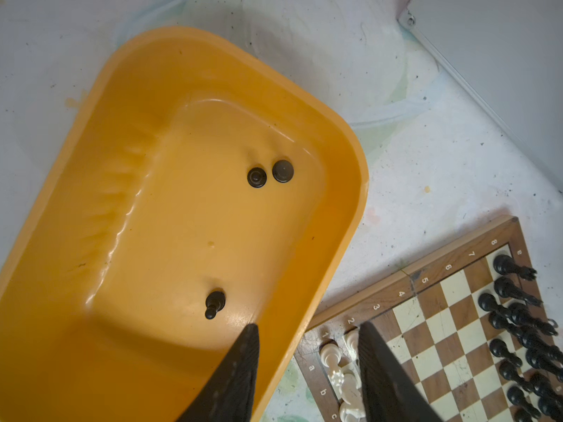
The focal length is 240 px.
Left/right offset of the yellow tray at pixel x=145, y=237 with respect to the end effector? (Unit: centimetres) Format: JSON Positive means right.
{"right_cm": -13.2}
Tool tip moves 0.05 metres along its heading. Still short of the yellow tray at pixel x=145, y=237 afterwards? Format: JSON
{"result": true}
